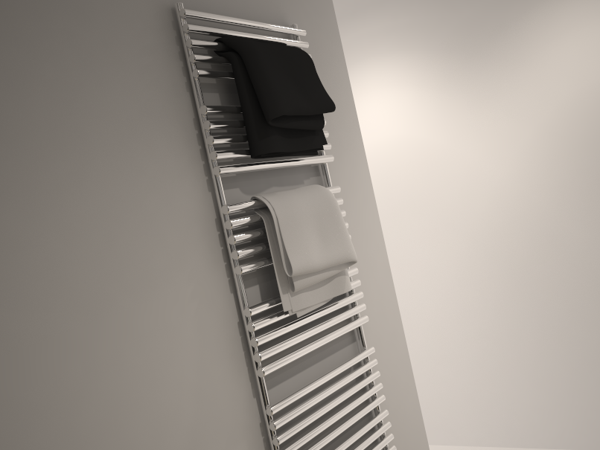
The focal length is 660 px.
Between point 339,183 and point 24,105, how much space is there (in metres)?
0.97

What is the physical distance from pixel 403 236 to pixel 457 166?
1.60 ft

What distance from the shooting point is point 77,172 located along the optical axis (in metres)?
1.23

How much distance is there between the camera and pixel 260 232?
155 centimetres

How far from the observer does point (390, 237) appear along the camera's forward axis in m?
3.55

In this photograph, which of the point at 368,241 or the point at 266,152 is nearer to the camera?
the point at 266,152

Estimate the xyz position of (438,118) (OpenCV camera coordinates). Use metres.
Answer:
(0.70, -0.54, 3.30)

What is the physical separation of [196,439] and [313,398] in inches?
13.9

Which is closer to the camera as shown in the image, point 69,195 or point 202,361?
point 69,195

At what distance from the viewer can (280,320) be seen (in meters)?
1.62

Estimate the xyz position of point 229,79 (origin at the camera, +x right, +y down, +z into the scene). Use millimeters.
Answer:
(-166, -345, 1560)

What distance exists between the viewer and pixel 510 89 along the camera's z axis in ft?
10.1

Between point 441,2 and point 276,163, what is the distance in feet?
6.47

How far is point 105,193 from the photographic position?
4.18 feet

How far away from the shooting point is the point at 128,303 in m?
1.28

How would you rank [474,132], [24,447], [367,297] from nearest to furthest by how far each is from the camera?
1. [24,447]
2. [367,297]
3. [474,132]

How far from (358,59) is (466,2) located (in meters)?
0.65

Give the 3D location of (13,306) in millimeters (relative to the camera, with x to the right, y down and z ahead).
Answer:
(-469, 134, 1097)

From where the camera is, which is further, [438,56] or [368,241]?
[438,56]

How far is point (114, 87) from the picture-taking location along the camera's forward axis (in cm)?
133

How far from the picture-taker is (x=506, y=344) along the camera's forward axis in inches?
128

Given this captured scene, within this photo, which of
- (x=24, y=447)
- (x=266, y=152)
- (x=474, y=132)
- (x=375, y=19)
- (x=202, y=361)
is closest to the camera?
(x=24, y=447)

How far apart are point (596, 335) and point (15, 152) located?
2.69 meters
